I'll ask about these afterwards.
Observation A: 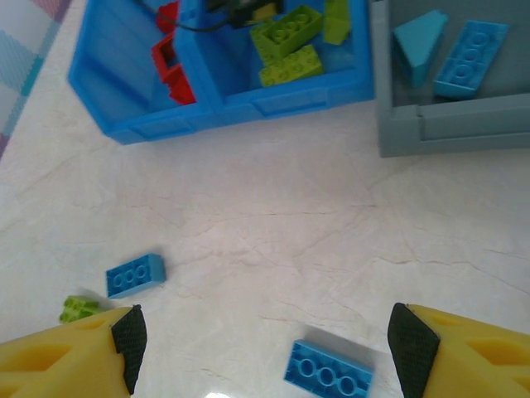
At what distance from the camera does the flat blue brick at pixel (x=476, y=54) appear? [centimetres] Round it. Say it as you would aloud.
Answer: twenty-seven centimetres
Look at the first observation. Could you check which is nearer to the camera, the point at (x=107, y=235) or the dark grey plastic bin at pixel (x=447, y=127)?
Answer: the dark grey plastic bin at pixel (x=447, y=127)
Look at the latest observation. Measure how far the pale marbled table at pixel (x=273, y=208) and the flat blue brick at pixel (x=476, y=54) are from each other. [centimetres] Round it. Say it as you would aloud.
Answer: twenty-two centimetres
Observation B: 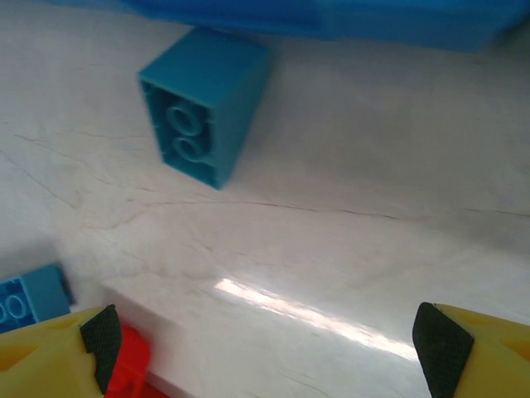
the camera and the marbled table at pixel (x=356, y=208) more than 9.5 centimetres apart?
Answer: yes
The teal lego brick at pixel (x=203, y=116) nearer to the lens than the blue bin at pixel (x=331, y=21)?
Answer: no
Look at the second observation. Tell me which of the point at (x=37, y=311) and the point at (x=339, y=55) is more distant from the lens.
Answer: the point at (x=37, y=311)
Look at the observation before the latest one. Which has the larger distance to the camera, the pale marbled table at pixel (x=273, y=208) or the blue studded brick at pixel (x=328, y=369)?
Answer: the pale marbled table
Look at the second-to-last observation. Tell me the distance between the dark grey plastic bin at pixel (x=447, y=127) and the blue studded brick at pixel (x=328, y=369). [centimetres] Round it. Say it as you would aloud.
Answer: twenty centimetres
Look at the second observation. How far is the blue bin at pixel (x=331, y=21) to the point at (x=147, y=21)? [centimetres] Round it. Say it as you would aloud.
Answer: ten centimetres
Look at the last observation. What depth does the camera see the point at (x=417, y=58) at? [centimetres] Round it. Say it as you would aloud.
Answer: twelve centimetres
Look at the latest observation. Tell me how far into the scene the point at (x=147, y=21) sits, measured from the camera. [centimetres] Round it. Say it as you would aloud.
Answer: fifteen centimetres
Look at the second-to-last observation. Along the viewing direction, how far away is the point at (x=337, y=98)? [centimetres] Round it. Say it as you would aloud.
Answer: thirty centimetres
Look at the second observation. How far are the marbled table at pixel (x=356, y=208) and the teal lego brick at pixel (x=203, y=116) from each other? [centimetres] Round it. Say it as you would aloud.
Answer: seven centimetres
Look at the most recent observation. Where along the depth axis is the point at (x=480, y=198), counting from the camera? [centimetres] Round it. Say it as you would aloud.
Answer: twelve centimetres
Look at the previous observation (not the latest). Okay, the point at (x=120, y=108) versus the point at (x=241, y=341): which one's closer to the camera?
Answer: the point at (x=241, y=341)
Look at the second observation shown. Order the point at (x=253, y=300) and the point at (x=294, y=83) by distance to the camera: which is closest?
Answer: the point at (x=294, y=83)
